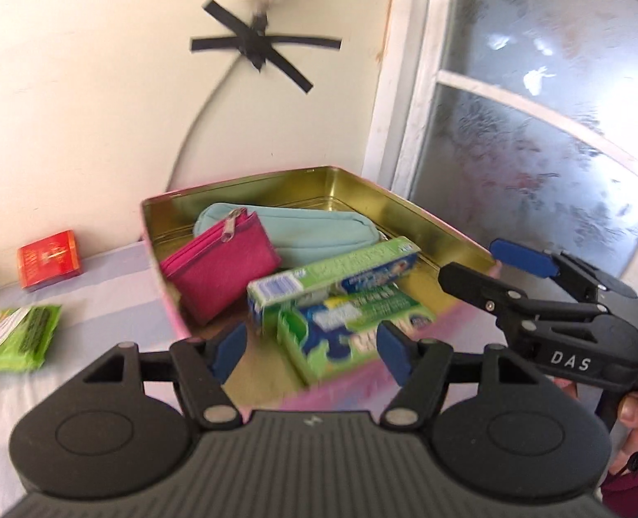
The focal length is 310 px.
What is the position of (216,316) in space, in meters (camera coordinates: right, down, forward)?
(-0.092, 0.052, 0.262)

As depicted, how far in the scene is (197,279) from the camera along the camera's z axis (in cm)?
23.7

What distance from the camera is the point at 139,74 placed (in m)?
0.252

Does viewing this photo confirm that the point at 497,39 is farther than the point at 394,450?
Yes

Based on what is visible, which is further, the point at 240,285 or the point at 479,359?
the point at 240,285

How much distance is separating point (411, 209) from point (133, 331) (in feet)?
1.120

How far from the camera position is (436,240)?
352 millimetres

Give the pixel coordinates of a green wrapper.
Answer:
(24, 340)

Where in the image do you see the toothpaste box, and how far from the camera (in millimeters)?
[334,273], 283 millimeters

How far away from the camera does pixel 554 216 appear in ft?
1.163

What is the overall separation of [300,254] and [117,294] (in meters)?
0.203

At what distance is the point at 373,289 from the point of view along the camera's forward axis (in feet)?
0.951

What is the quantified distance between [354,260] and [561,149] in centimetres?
34.9

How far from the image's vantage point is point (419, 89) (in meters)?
0.455

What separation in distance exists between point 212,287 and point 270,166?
254 millimetres

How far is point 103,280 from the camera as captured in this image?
0.287m

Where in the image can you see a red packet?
[48,263]

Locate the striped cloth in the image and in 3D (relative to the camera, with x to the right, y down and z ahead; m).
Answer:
(108, 290), at (-0.228, 0.035, 0.276)

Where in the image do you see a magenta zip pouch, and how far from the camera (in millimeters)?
(223, 265), 250 millimeters

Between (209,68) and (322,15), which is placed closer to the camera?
(209,68)

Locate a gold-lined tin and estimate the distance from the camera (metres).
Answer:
[437, 233], 0.348 metres

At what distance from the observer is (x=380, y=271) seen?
0.308 m

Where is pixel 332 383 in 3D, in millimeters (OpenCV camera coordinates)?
(8, 69, 160)
